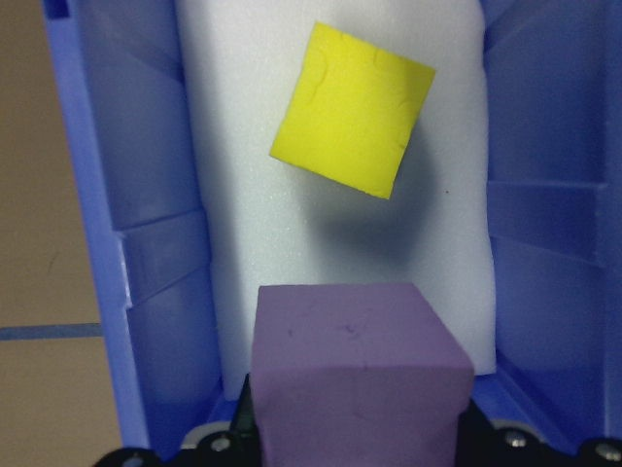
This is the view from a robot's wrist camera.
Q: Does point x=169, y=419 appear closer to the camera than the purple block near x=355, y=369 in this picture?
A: No.
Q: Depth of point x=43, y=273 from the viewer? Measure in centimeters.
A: 31.8
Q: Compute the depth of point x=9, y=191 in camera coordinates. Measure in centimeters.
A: 31.0
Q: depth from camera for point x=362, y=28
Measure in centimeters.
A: 25.6
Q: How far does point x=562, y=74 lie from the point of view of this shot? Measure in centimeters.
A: 18.4
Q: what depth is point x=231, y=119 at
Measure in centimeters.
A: 26.4
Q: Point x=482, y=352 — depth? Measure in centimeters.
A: 28.1
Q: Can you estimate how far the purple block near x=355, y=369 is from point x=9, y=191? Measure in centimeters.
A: 29.8
